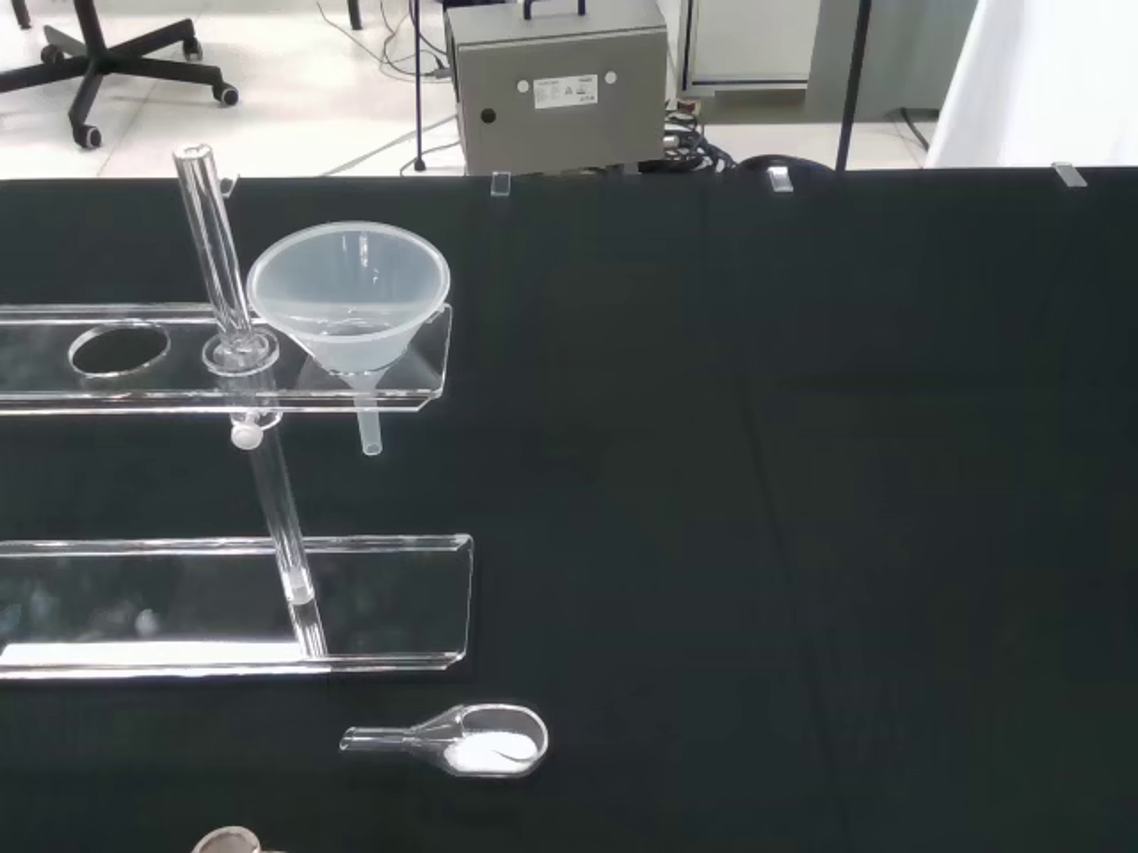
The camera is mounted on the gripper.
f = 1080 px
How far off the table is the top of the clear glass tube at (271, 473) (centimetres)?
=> approximately 11.9 centimeters
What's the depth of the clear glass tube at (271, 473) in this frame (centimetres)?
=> approximately 56.7 centimeters
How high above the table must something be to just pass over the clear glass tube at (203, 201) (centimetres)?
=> approximately 27.9 centimeters
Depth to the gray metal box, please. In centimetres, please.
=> approximately 170.5 centimeters
